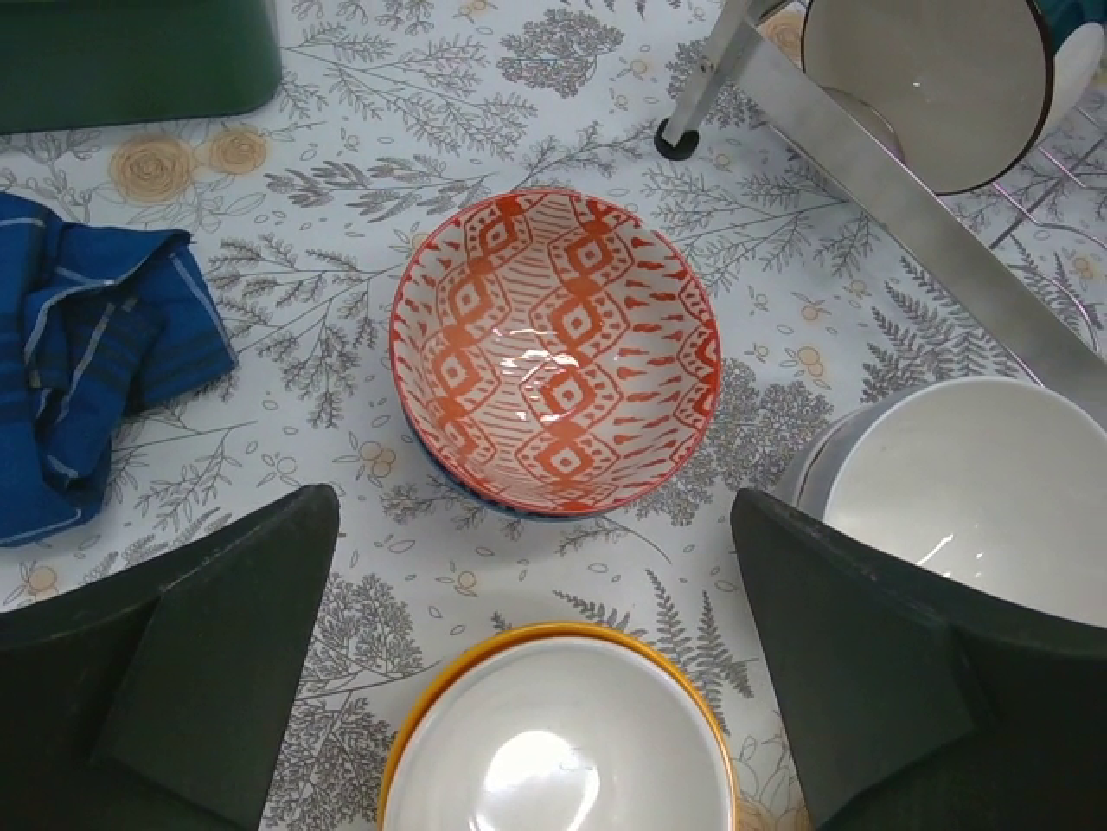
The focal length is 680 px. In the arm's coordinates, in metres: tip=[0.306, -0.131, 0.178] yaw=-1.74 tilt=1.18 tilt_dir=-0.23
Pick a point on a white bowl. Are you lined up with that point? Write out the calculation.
White bowl: pixel (559, 727)
Going straight down, the gripper lands at: (485, 568)
Error right in the picture ≈ 0.029 m
Error up in the picture ≈ -0.063 m
Picture right, in the arm's axes = (cos(yaw), sin(yaw)) = (cos(-1.74), sin(-1.74)) = (-0.168, -0.986)
Picture up, in the arm's axes = (-sin(yaw), cos(yaw)) = (0.986, -0.168)
Move = error right × picture right + error up × picture up = 0.029 × (-0.168, -0.986) + (-0.063) × (0.986, -0.168) = (-0.067, -0.018) m
Target = tip + move = (0.306, -0.131) + (-0.067, -0.018) = (0.239, -0.149) m
Length of the move = √((-0.067)² + (-0.018)²) = 0.069 m
Lined up (within 0.02 m)? 0.069 ≥ 0.02, so no
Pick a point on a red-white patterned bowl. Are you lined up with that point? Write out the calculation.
Red-white patterned bowl: pixel (556, 336)
Going straight down, the gripper lands at: (485, 568)
Error right in the picture ≈ 0.024 m
Error up in the picture ≈ 0.089 m
Picture right, in the arm's axes = (cos(yaw), sin(yaw)) = (cos(-1.74), sin(-1.74)) = (-0.168, -0.986)
Picture up, in the arm's axes = (-sin(yaw), cos(yaw)) = (0.986, -0.168)
Move = error right × picture right + error up × picture up = 0.024 × (-0.168, -0.986) + 0.089 × (0.986, -0.168) = (0.084, -0.039) m
Target = tip + move = (0.306, -0.131) + (0.084, -0.039) = (0.390, -0.170) m
Length of the move = √(0.084² + (-0.039)²) = 0.093 m
Lined up (within 0.02 m)? 0.093 ≥ 0.02, so no
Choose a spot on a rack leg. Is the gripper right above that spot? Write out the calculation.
Rack leg: pixel (678, 134)
Going straight down, the gripper lands at: (485, 568)
Error right in the picture ≈ 0.093 m
Error up in the picture ≈ 0.218 m
Picture right, in the arm's axes = (cos(yaw), sin(yaw)) = (cos(-1.74), sin(-1.74)) = (-0.168, -0.986)
Picture up, in the arm's axes = (-sin(yaw), cos(yaw)) = (0.986, -0.168)
Move = error right × picture right + error up × picture up = 0.093 × (-0.168, -0.986) + 0.218 × (0.986, -0.168) = (0.199, -0.128) m
Target = tip + move = (0.306, -0.131) + (0.199, -0.128) = (0.505, -0.259) m
Length of the move = √(0.199² + (-0.128)²) = 0.237 m
Lined up (within 0.02 m)? 0.237 ≥ 0.02, so no
